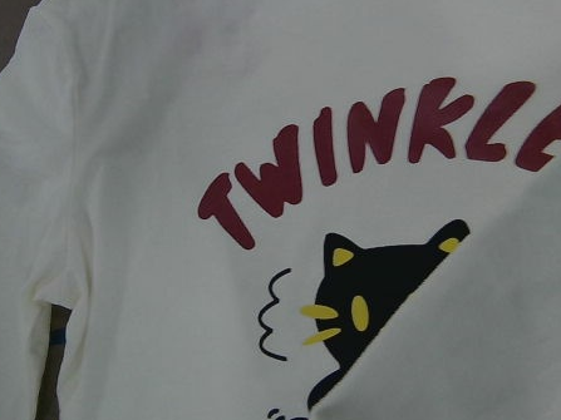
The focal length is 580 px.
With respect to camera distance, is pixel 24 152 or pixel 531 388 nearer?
pixel 531 388

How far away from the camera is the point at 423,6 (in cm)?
33.2

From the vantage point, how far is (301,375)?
1.105ft

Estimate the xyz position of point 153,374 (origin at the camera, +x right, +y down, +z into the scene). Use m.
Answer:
(-0.079, 0.102, 0.366)

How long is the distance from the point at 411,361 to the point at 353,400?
2.6 centimetres

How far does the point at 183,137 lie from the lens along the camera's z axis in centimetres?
37.4

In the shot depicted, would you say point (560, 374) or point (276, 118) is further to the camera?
point (276, 118)

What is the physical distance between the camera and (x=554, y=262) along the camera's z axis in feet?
0.764

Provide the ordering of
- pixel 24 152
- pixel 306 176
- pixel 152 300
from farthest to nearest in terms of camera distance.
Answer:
pixel 24 152 > pixel 152 300 > pixel 306 176

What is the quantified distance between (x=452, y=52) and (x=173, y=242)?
0.666 feet

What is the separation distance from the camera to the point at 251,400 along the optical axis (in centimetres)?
34.6

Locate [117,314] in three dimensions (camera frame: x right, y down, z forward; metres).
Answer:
(-0.105, 0.067, 0.376)

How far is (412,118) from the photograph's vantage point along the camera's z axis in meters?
0.330

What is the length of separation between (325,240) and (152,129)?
13.9 cm

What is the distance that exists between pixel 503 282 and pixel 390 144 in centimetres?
12.8

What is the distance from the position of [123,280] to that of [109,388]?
6.8 cm

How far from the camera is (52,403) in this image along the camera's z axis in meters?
0.394

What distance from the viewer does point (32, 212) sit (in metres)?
0.409

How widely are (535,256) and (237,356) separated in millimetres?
186

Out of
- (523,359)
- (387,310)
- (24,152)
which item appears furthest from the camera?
(24,152)

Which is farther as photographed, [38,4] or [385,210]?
[38,4]

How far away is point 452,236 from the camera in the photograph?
0.316 m

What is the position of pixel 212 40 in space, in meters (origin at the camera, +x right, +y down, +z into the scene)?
(-0.044, -0.111, 0.373)
